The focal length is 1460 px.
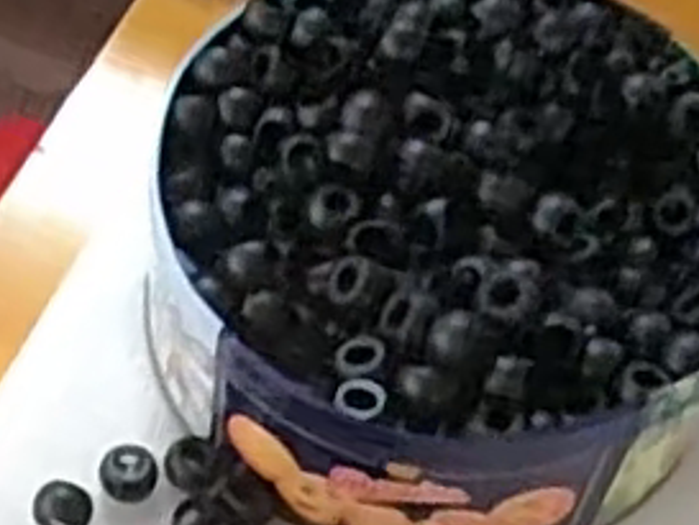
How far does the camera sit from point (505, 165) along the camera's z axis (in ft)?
1.496

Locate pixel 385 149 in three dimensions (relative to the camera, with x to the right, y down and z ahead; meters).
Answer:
(0.010, -0.034, 0.444)

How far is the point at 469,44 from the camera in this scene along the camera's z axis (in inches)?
18.56

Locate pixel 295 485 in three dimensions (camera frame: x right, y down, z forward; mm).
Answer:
(-16, 66, 428)

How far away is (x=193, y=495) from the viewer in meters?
0.439

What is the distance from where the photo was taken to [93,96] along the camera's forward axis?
1.824 feet

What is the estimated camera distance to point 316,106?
449mm

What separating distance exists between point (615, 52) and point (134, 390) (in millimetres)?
192

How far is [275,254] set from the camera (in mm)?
426

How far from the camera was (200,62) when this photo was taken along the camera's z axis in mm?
458

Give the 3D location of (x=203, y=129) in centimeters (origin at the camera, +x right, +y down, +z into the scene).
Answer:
(-4.5, -4.1, 44.7)

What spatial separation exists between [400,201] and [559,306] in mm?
56

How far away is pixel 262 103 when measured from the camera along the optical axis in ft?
1.500

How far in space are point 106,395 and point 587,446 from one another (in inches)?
6.05

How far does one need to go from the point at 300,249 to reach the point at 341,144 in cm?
3.7

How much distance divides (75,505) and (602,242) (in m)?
0.178

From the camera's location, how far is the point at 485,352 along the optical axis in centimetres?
39.5
